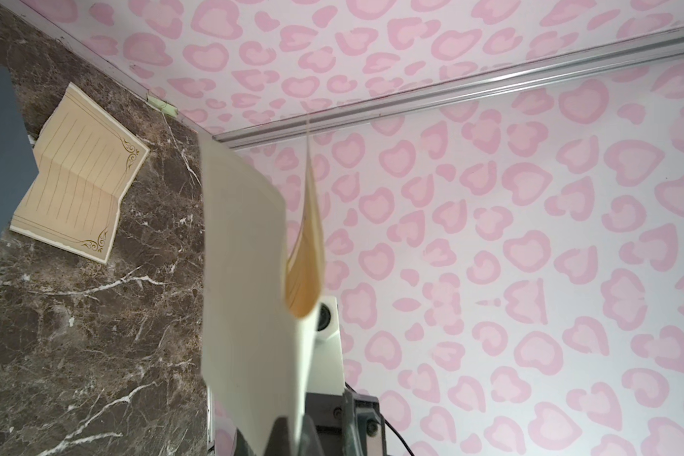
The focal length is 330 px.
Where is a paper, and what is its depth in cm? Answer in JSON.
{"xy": [90, 155], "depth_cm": 45.5}
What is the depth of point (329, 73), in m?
0.586
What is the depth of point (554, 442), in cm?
55.2
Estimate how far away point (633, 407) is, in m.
0.519
